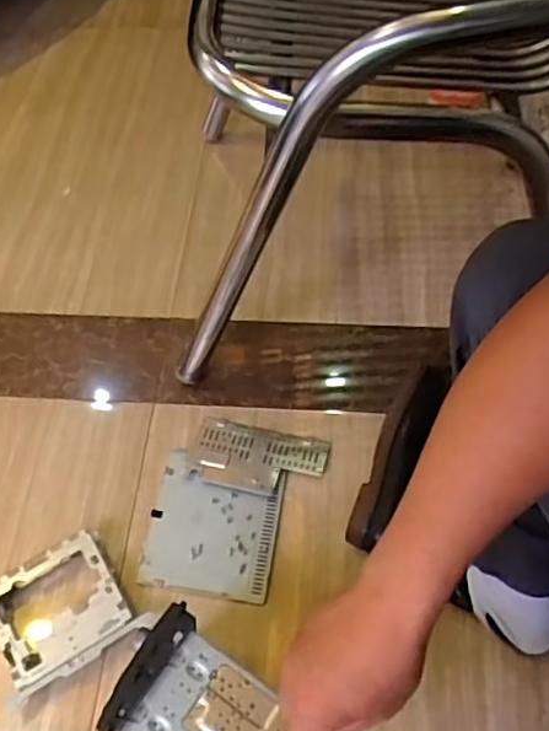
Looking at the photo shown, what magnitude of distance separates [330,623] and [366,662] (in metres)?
0.033

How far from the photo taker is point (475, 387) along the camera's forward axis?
421mm

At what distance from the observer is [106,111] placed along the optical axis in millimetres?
1349

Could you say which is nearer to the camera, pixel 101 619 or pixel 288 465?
pixel 101 619

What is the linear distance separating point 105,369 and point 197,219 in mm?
302

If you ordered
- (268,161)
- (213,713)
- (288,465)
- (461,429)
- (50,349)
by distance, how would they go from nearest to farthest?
(461,429)
(213,713)
(268,161)
(288,465)
(50,349)

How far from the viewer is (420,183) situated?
1.319 metres

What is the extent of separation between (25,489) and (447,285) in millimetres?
723

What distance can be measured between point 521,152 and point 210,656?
0.619 meters

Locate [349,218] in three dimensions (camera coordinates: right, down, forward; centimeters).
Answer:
(13.4, -26.4, 124.4)

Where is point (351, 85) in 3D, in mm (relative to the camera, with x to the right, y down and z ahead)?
(71, -257, 636)

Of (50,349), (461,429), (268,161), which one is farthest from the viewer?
(50,349)

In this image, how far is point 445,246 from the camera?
3.994 feet

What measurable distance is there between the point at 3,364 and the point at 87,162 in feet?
1.559

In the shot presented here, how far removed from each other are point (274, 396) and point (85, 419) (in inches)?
10.58

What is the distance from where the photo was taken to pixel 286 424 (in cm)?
97.1

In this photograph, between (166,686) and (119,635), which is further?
(119,635)

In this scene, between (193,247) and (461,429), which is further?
(193,247)

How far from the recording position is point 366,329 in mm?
1076

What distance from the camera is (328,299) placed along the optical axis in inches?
43.65

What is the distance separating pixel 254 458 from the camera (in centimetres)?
93.1

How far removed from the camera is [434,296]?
1129 mm

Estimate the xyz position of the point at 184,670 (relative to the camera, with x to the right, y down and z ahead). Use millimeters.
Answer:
(-77, 262, 600)
